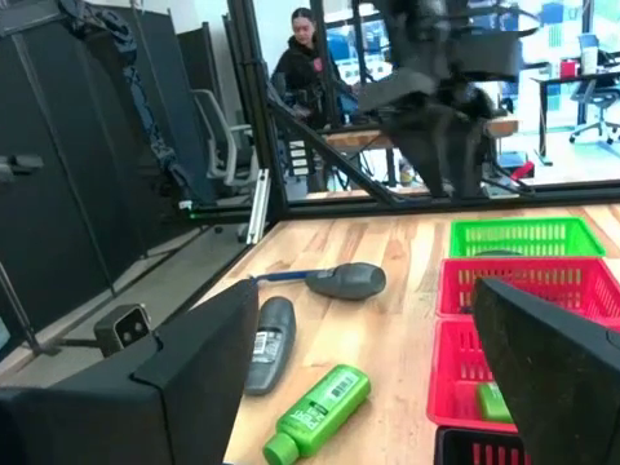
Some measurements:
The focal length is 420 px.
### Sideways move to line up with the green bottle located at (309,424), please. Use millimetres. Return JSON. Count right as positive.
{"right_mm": -29}

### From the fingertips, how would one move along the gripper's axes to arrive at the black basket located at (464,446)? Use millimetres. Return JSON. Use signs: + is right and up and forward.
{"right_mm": 65, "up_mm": -147, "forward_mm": 88}

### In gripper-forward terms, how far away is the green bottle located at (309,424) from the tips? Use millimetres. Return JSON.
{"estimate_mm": 141}

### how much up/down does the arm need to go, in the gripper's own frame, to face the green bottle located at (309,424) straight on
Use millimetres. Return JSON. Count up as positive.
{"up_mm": -183}

